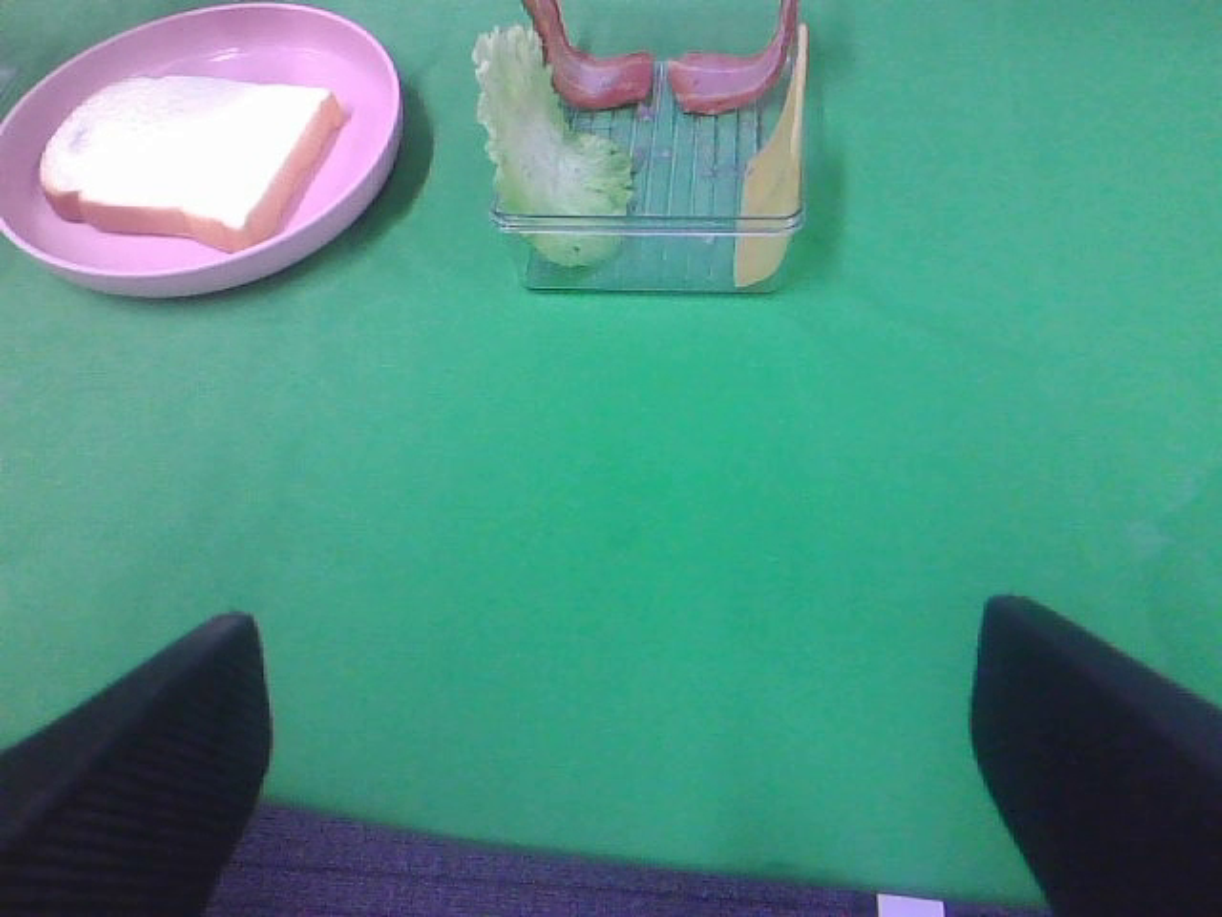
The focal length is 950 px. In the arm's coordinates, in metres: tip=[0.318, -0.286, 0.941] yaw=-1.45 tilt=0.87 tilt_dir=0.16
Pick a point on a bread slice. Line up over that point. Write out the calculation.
Bread slice: at (197, 157)
Spot straight below the gripper: (623, 839)
Error right in the picture ~ -0.202 m
Error up in the picture ~ 0.305 m
Picture right, in the arm's axes = (cos(yaw), sin(yaw)) = (cos(-1.45), sin(-1.45)) = (0.121, -0.993)
Picture up, in the arm's axes = (-sin(yaw), cos(yaw)) = (0.993, 0.121)
Move = error right * picture right + error up * picture up = -0.202 * (0.121, -0.993) + 0.305 * (0.993, 0.121) = (0.278, 0.237) m
New position = tip + move = (0.318, -0.286) + (0.278, 0.237) = (0.596, -0.049) m
Length of the move = sqrt(0.278**2 + 0.237**2) = 0.365 m
Lined up before moving (within 0.02 m)? 0.365 >= 0.02, so no
